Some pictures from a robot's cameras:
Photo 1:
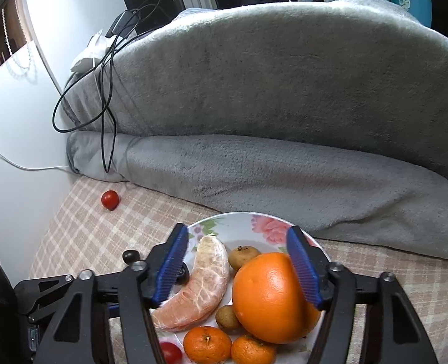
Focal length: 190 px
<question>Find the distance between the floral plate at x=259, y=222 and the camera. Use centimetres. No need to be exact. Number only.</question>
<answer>18</answer>
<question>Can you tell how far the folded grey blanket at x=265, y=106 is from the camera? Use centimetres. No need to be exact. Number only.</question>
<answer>16</answer>
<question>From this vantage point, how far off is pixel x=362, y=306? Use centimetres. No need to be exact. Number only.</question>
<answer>12</answer>
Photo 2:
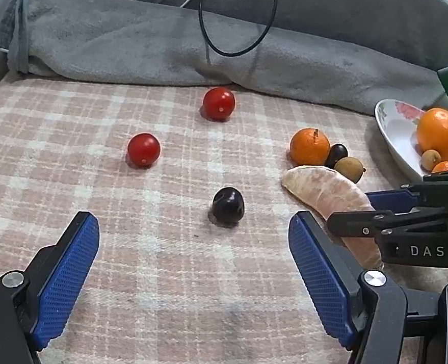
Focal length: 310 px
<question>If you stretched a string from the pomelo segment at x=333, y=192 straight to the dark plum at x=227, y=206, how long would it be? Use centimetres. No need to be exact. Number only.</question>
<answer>9</answer>
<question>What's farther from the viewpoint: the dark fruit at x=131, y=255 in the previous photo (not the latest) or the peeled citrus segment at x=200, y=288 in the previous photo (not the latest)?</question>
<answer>dark fruit</answer>
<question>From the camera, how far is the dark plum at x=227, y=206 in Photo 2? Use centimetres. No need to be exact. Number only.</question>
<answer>21</answer>
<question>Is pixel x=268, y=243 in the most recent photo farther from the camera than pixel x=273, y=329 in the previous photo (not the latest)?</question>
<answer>yes</answer>
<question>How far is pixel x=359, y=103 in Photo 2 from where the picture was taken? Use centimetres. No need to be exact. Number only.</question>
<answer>38</answer>
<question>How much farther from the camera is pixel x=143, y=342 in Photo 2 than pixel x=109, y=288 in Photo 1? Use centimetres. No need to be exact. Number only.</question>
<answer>8</answer>
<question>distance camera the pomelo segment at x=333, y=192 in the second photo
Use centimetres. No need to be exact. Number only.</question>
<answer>24</answer>
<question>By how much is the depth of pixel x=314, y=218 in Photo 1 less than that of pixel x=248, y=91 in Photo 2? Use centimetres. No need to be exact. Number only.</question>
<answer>18</answer>
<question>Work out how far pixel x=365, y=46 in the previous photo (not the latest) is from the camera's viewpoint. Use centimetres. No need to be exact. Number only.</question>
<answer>8</answer>
